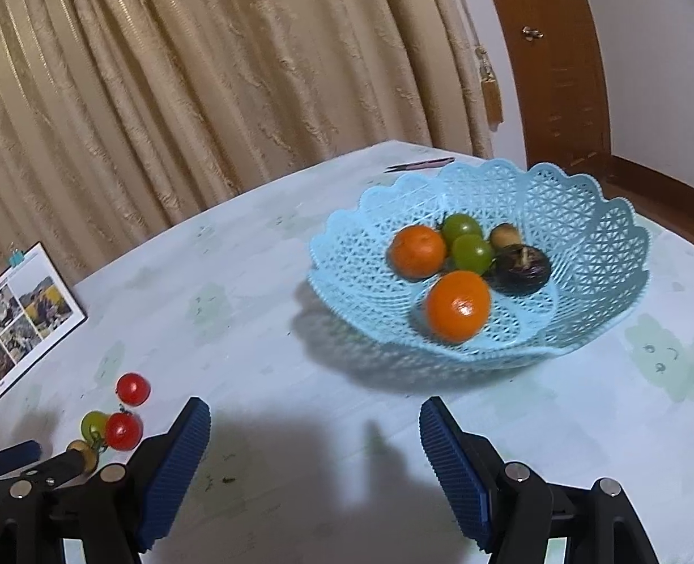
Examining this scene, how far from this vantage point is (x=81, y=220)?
0.74 meters

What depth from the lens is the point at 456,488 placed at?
78 mm

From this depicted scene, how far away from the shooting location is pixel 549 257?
0.23 m

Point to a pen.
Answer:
[421, 166]

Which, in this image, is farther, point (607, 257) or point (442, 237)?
point (442, 237)

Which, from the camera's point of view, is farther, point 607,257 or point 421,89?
point 421,89

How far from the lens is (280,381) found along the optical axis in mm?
212

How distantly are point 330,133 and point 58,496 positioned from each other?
1066 mm

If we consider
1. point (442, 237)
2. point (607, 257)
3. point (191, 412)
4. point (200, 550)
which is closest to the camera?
point (191, 412)

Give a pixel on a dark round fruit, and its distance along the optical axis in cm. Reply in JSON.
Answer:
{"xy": [520, 269], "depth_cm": 19.8}

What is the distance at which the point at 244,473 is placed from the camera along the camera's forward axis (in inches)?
6.33

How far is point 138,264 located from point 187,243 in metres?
0.09

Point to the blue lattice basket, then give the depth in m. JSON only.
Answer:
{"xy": [588, 208], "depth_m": 0.203}

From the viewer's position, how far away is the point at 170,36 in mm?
615

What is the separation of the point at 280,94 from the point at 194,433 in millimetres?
939

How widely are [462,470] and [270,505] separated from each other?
112 mm

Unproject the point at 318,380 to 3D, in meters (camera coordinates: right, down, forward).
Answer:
(-0.017, 0.059, 0.205)

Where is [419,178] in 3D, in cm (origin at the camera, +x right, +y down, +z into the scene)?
(6.3, -8.9, 28.6)

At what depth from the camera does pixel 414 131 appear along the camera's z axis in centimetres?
102.9

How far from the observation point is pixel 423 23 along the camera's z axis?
2.714 ft

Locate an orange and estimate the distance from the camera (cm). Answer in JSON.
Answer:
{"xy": [459, 305], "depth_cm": 18.1}
